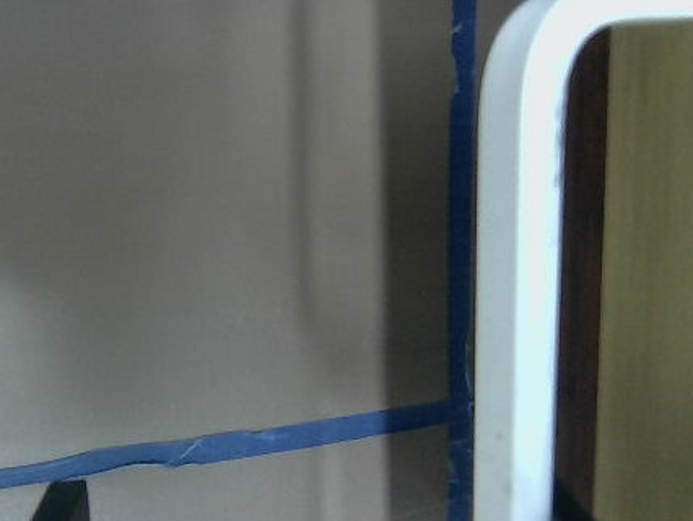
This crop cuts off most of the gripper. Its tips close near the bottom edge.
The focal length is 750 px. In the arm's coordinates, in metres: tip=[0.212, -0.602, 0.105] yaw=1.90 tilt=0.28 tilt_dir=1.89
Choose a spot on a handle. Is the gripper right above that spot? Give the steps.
Handle: at (518, 326)
Where the gripper would land: (186, 359)
Offset right in the image: about 0.028 m
Offset up in the image: about 0.043 m
Image right, in the arm's axes = (cos(yaw), sin(yaw)) = (cos(1.90), sin(1.90)) = (-0.323, 0.946)
Image up, in the arm's axes = (-sin(yaw), cos(yaw)) = (-0.946, -0.323)
Move = offset right * image right + offset up * image up = 0.028 * (-0.323, 0.946) + 0.043 * (-0.946, -0.323) = (-0.050, 0.013) m
New position = tip + move = (0.212, -0.602) + (-0.050, 0.013) = (0.162, -0.589) m
Distance to move = sqrt((-0.050)^2 + 0.013^2) = 0.052 m
Lined up (within 0.02 m)? 0.052 >= 0.02, so no
